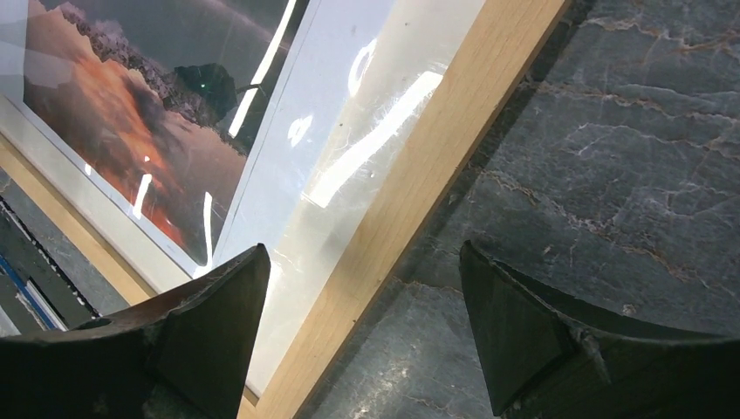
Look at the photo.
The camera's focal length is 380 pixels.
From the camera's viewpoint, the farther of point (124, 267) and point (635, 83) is point (124, 267).
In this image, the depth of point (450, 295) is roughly 16.0 cm.
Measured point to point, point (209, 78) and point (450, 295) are 16.0 cm apart.
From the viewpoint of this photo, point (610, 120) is 12.2 cm away.
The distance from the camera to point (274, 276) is 20.0 cm.
